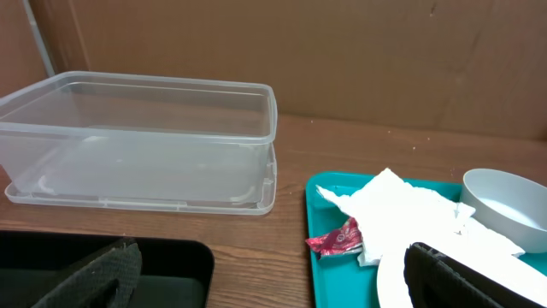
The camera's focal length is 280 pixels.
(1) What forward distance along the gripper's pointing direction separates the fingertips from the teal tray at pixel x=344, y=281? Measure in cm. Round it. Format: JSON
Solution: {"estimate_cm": 12}
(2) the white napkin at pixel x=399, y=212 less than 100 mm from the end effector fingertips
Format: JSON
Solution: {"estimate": false}
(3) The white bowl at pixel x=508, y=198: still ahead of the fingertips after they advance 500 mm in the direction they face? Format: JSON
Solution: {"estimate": false}
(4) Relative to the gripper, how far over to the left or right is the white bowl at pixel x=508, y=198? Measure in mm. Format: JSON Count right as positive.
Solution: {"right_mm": 322}
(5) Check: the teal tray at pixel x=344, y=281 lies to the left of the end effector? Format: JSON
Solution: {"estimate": false}
